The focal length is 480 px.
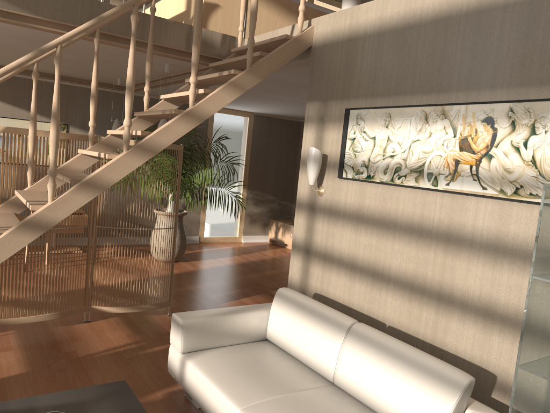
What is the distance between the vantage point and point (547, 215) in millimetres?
1631

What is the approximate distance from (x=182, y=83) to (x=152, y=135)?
2943 mm

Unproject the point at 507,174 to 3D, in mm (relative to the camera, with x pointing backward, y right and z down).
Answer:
(-2351, 1147, -158)

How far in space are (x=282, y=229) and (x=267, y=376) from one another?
613 cm

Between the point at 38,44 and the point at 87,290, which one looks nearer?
the point at 87,290

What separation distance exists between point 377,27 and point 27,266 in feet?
10.4

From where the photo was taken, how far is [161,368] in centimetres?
349

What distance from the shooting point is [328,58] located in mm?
3522

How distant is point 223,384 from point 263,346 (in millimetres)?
575

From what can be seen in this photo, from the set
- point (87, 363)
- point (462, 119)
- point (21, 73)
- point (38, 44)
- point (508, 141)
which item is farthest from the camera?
point (21, 73)

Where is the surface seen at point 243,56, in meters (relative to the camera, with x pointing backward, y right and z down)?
(-3.72, -0.25, -1.17)

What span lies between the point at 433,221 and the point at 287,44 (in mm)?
1737

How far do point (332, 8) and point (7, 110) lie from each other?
6.10 metres

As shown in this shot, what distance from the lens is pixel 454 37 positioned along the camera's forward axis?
8.65 ft

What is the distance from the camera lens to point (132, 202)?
767 centimetres

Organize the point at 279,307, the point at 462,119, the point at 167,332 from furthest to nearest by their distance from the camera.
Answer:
the point at 167,332
the point at 279,307
the point at 462,119

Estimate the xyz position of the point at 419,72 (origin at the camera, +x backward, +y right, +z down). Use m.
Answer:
(-2.83, 0.86, -0.80)

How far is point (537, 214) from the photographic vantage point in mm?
2241

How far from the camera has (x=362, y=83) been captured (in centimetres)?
322

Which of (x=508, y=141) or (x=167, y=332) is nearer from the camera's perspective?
(x=508, y=141)

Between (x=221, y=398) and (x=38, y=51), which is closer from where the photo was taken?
(x=221, y=398)

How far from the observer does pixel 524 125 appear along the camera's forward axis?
229 cm

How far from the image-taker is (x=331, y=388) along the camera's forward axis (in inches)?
102
